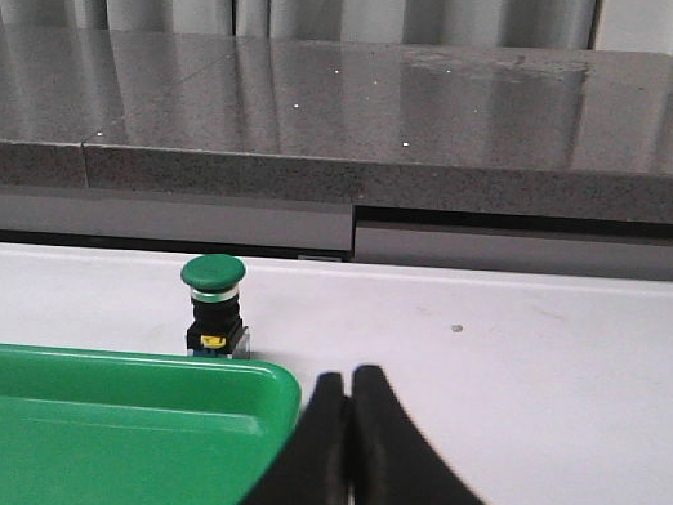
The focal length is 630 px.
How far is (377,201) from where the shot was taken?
0.520 meters

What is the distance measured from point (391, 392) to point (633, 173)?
45.9 centimetres

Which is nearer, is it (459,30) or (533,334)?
(533,334)

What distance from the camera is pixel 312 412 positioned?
0.095 metres

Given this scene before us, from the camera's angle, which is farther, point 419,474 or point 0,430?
point 0,430

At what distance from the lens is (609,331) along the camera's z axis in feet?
1.543

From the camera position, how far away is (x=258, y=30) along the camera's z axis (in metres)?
1.060

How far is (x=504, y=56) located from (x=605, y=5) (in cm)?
18.5

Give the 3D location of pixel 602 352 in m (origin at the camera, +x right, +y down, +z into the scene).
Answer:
(0.187, 0.070, 0.447)

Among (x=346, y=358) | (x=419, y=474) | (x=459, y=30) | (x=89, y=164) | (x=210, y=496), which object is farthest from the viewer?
(x=459, y=30)

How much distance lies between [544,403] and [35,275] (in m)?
0.406

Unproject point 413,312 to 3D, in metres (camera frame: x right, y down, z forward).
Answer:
(0.059, 0.046, 0.488)

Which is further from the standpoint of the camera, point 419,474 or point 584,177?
point 584,177

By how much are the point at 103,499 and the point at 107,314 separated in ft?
0.592

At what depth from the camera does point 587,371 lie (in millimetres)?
427

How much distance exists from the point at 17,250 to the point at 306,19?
0.648 m

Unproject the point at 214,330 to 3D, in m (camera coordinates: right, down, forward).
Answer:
(-0.074, 0.047, 0.386)

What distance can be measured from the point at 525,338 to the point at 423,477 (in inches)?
15.95

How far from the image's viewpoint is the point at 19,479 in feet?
1.094

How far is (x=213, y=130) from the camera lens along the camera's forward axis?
56.7 centimetres

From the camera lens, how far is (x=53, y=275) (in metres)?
0.529

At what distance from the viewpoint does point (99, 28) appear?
1046 millimetres

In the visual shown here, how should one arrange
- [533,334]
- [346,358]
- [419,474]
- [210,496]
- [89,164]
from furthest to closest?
[89,164] → [533,334] → [346,358] → [210,496] → [419,474]
